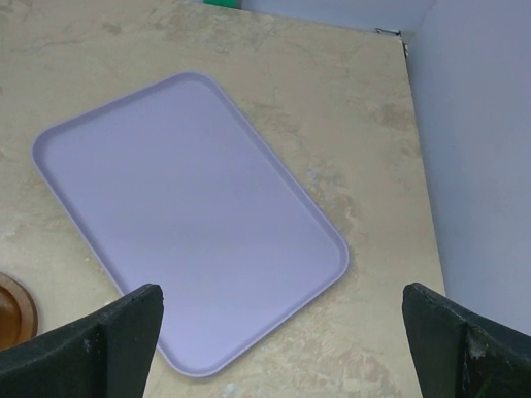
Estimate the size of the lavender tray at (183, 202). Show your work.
True size ≈ 30.8 cm
Edge pixels: (118, 99), (274, 328)
Apparent size = √((274 - 118)² + (328 - 99)²) = 277 px
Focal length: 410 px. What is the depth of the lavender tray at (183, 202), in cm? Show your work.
Distance = focal length × true size / apparent size = 410 × 30.8 / 277 = 45.6 cm
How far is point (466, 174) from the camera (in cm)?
47.8
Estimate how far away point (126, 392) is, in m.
0.12
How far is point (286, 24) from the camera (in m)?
0.56
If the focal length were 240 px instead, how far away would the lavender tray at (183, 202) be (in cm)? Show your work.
Distance = focal length × true size / apparent size = 240 × 30.8 / 277 = 26.7 cm
